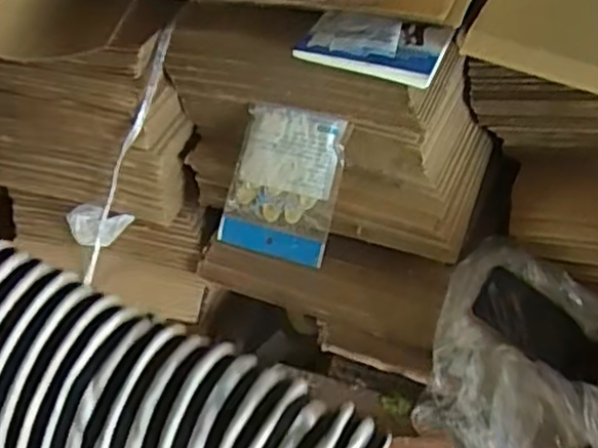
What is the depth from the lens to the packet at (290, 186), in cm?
85.7
